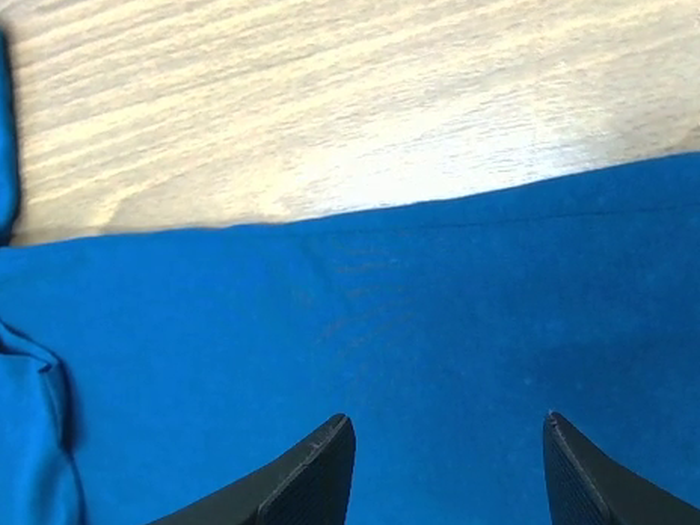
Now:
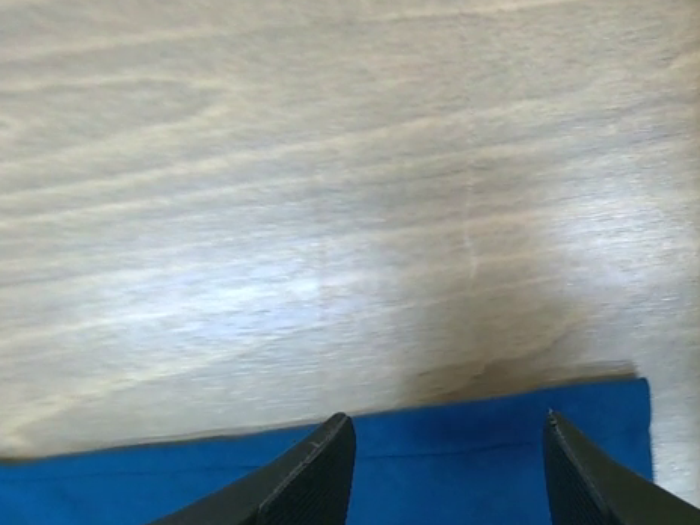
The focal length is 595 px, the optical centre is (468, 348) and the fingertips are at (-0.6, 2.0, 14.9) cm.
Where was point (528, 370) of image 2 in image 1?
out of view
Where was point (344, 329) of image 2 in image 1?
[559, 82]
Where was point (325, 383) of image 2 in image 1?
[536, 142]
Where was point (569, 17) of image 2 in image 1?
out of view
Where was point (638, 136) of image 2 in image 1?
out of view
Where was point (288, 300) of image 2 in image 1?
[506, 55]
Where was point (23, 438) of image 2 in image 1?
[284, 204]
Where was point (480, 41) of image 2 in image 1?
out of view
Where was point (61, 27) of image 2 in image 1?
out of view
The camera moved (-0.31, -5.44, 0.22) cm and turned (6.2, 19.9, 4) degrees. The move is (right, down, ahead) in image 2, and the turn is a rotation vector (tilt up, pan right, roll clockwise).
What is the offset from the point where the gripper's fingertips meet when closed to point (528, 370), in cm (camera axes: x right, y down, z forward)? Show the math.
Same point in image 1: out of view, so can't triangulate
Estimated depth ≈ 18.0 cm
Right of the camera = (x - centre x) * depth / focal length = (528 - 468) * 18.0 / 595 = 1.8 cm
Down from the camera = (y - centre y) * depth / focal length = (370 - 348) * 18.0 / 595 = 0.7 cm
From the fingertips = (right, down, depth) - fingertips = (1.8, 0.7, 18.0) - (-0.6, 2.0, 14.9) = (2.4, -1.3, 3.1) cm
Between the fingers? no
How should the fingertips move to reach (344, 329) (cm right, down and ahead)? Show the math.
Same point in image 1: (559, 82)
Lens distortion: small
With the camera's turn undone = (559, 82) rotated by (-6.2, -19.9, -4) degrees = (334, 155)
Disparity in y = 155 - 329 = -174 px
Pixels from centre = 155 - 348 = -193 px
Depth = (focal length * move down - pixels from centre * move ahead) / disparity = (595 * (-5.44) - (-193) * 0.22) / (-174) = (-3236.8 - (-42.46)) / (-174) = -3194.34 / (-174) = 18.4 cm
Right of the camera = (x - centre x) * depth / focal length = (344 - 468) * 18.4 / 595 = -3.8 cm
Down from the camera = (y - centre y) * depth / focal length = (329 - 348) * 18.4 / 595 = -0.6 cm
From the fingertips = (right, down, depth) - fingertips = (-3.8, -0.6, 18.4) - (-0.6, 2.0, 14.9) = (-3.2, -2.6, 3.5) cm
Between the fingers? no
